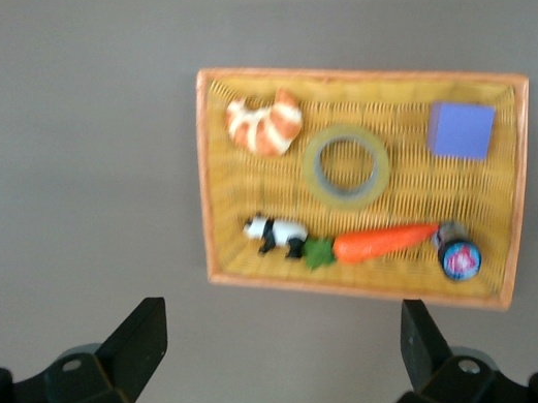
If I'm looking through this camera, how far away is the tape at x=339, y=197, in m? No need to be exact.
Estimated at 0.54 m.
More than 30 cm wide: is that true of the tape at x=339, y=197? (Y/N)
N
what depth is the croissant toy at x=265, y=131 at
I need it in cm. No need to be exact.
51 cm, roughly.
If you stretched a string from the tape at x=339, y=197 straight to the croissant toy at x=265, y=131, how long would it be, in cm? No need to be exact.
Looks like 13 cm.
